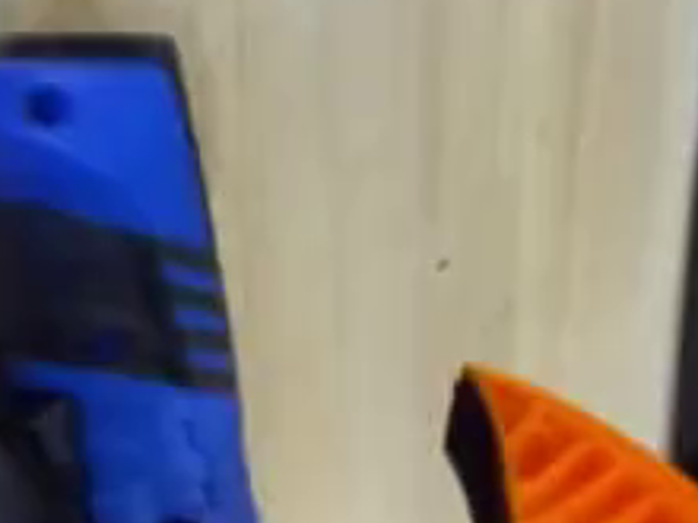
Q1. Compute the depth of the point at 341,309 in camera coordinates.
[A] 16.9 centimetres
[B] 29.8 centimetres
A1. B

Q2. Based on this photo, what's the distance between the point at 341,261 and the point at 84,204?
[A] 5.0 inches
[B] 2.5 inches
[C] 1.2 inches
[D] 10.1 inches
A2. A

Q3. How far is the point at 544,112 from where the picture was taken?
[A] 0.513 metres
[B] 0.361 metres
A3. B

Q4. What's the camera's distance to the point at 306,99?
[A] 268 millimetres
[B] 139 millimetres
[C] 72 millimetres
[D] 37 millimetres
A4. A

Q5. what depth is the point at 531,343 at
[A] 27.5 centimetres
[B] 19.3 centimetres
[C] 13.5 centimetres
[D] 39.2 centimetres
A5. D

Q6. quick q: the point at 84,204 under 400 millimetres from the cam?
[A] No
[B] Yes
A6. B

